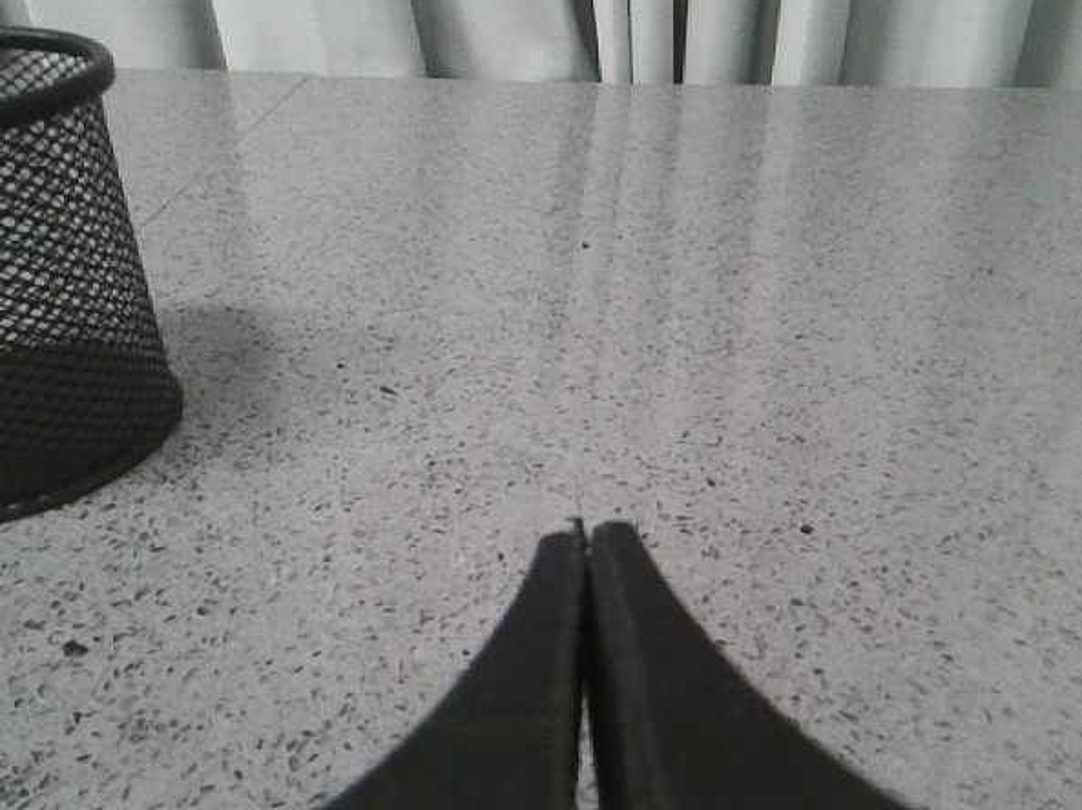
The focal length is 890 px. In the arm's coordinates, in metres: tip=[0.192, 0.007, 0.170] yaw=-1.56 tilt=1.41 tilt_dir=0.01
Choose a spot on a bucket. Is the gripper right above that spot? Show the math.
Bucket: at (64, 281)
Where the gripper would land: below the image
Offset right in the image ≈ -0.121 m
Offset up in the image ≈ 0.104 m
Image right, in the arm's axes = (cos(yaw), sin(yaw)) = (cos(-1.56), sin(-1.56)) = (0.011, -1.000)
Image up, in the arm's axes = (-sin(yaw), cos(yaw)) = (1.000, 0.011)
Move = offset right * image right + offset up * image up = -0.121 * (0.011, -1.000) + 0.104 * (1.000, 0.011) = (0.103, 0.122) m
Goal = tip + move = (0.192, 0.007) + (0.103, 0.122) = (0.295, 0.129) m
Length of the move = sqrt(0.103^2 + 0.122^2) = 0.160 m
Lined up (within 0.02 m)? 0.160 >= 0.02, so no
